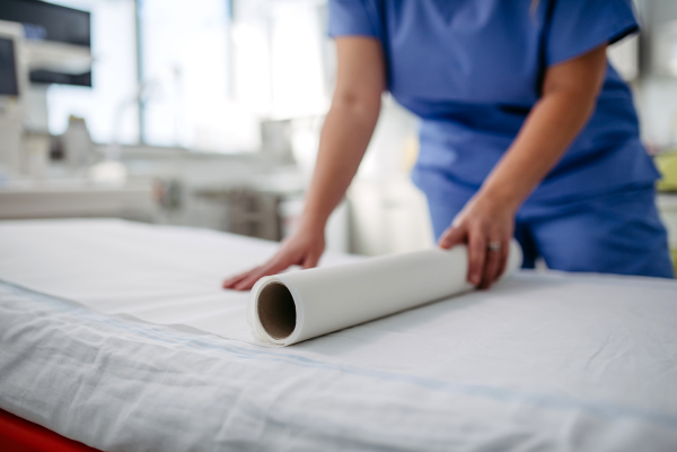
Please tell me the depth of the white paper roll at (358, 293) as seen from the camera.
86.8 cm or so.
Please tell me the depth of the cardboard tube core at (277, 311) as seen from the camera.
85.6 cm or so.
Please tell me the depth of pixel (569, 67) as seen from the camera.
121.0 cm or so.
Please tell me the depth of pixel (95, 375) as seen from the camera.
79.0 cm or so.
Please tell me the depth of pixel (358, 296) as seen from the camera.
86.6 cm or so.
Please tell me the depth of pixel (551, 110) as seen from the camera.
116.5 cm or so.
